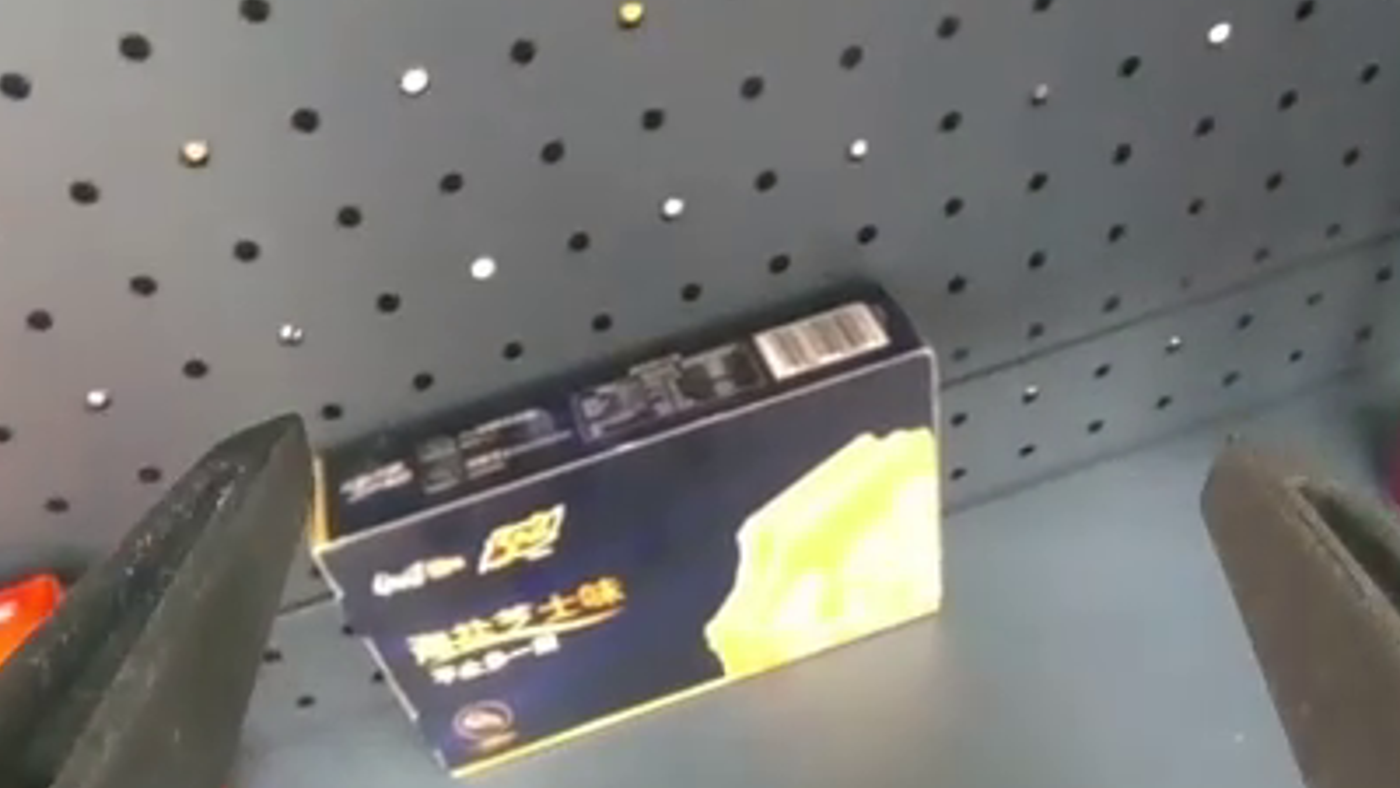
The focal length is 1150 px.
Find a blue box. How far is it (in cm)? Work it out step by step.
Position in the image: (642, 530)
Edge pixels: (351, 627), (933, 439)
Apparent span = √((933 − 351)² + (627 − 439)²) = 612 px
Real span ≈ 17.0 cm
Depth = focal length × real span ÷ apparent span = 1150 × 17.0 ÷ 612 = 31.9 cm
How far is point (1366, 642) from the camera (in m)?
0.096
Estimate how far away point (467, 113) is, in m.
0.281
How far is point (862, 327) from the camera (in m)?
0.314
